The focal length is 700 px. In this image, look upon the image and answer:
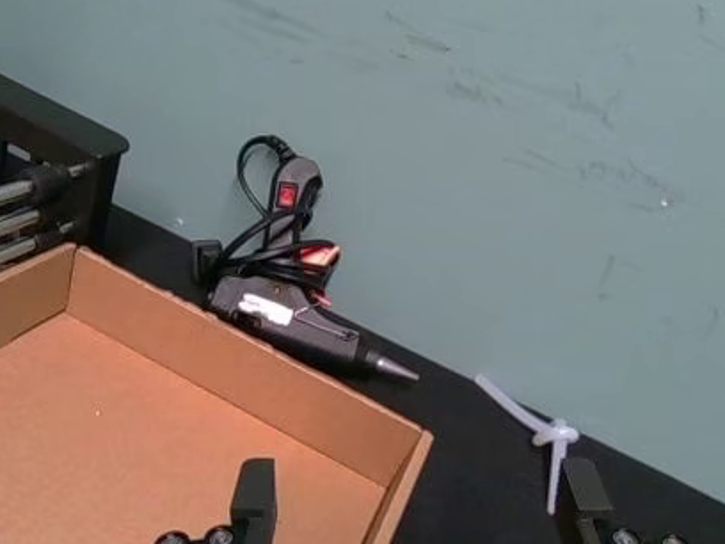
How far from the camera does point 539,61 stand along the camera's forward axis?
1.164 feet

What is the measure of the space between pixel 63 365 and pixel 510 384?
253mm

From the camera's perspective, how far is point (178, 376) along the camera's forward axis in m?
0.355

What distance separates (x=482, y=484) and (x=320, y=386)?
0.342 feet

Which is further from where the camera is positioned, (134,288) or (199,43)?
(199,43)

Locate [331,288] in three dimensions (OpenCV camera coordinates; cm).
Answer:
(-1.9, 1.1, 45.0)

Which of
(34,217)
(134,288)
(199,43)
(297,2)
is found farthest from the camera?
(199,43)

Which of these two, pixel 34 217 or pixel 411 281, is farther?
pixel 411 281

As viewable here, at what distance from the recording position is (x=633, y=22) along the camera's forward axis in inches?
13.10

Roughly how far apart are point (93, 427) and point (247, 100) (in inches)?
8.29

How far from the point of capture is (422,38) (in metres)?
0.372

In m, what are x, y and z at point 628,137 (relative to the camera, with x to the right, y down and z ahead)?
(0.137, -0.069, 0.353)

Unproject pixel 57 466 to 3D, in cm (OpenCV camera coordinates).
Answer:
(-12.2, 7.8, 28.6)

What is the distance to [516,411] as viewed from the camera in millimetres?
414

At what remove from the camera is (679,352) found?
38.5 centimetres

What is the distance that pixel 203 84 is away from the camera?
1.410 feet

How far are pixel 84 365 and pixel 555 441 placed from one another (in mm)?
248

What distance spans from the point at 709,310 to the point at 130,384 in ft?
0.992

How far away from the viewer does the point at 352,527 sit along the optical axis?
1.013 ft

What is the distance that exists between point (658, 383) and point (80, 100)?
404 millimetres

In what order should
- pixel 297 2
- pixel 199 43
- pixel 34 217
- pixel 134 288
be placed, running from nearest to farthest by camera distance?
pixel 34 217 < pixel 134 288 < pixel 297 2 < pixel 199 43

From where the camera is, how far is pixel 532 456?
0.394 m

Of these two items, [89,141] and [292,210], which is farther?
[292,210]
